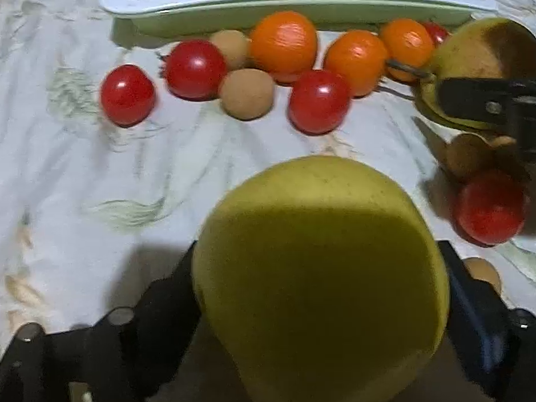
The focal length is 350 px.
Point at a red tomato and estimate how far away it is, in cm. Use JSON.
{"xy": [319, 96], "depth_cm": 15.9}
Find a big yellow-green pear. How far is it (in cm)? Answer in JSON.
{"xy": [319, 277], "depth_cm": 7.5}
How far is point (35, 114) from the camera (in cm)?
14.4
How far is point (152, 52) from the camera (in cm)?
19.0
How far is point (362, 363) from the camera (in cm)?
7.5
